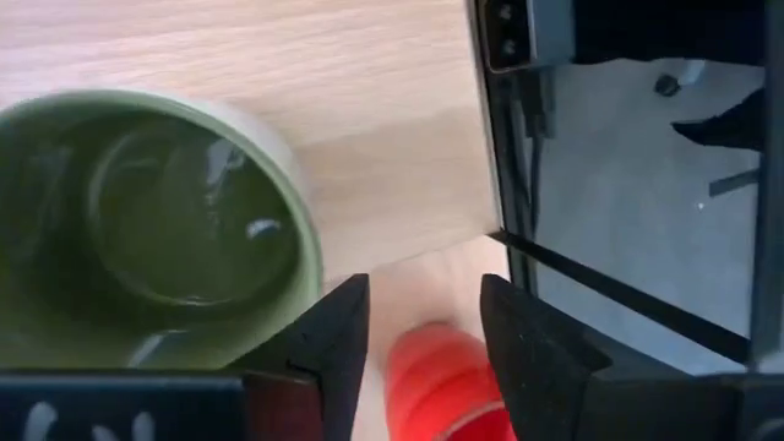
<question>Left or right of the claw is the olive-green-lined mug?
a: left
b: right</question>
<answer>a</answer>
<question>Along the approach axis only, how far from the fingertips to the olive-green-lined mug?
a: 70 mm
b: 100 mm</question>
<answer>a</answer>
